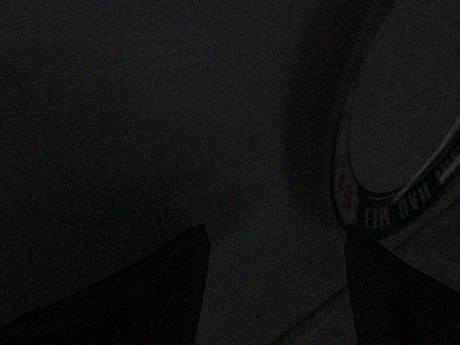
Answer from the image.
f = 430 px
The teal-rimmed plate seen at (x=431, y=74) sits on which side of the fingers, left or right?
right

